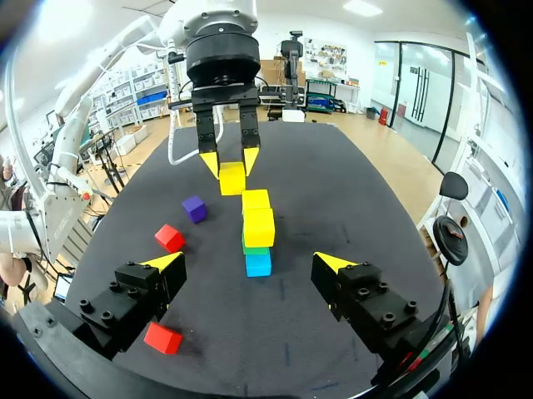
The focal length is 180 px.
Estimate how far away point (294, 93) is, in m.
2.20
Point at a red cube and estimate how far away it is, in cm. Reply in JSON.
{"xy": [169, 237], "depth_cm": 22.8}
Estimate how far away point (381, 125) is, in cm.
321.3
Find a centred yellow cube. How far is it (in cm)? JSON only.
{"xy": [231, 174], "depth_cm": 21.3}
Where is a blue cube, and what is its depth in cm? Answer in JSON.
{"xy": [195, 208], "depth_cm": 27.2}
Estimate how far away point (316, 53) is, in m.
3.04
